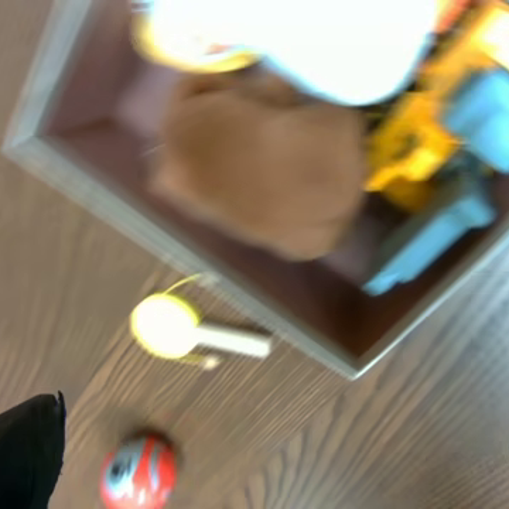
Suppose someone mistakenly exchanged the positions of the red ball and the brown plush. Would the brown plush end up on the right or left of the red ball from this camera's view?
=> Left
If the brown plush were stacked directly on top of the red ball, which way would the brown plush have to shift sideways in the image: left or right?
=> Left
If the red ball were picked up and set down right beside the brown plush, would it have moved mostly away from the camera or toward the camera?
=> Toward the camera
